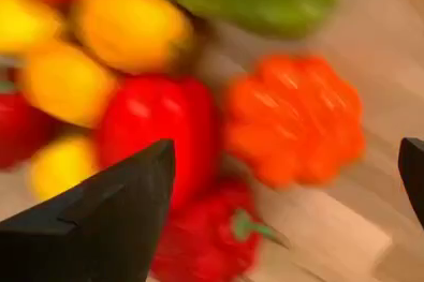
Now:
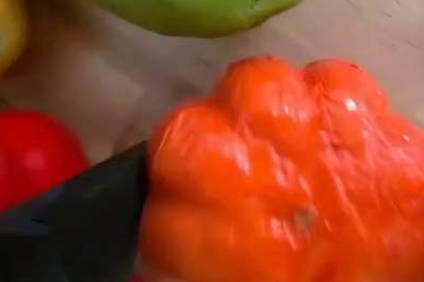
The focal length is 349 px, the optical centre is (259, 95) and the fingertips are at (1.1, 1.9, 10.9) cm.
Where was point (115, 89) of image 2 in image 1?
[230, 69]
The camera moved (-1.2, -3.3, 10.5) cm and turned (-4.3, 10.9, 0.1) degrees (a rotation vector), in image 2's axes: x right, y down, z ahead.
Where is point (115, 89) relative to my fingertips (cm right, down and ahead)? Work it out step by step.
Same point in image 1: (230, 69)
Lens distortion: small
Without the rotation = (230, 69) rotated by (4.3, -10.9, -0.1) degrees = (161, 41)
Disparity in y = 41 - 89 = -48 px
Pixels from centre = 41 - 95 = -54 px
Depth = (focal length × move down - pixels from centre × move ahead) / disparity = (349 × (-3.3) - (-54) × 10.5) / (-48) = (-1151.7 - (-567)) / (-48) = -584.7 / (-48) = 12.2 cm
Right of the camera = (x - centre x) × depth / focal length = (115 - 259) × 12.2 / 349 = -5.0 cm
Down from the camera = (y - centre y) × depth / focal length = (89 - 95) × 12.2 / 349 = -0.2 cm
Offset = (right, down, depth) - fingertips = (-5.0, -0.2, 12.2) - (1.1, 1.9, 10.9) = (-6.1, -2.1, 1.3) cm
Between the fingers? no
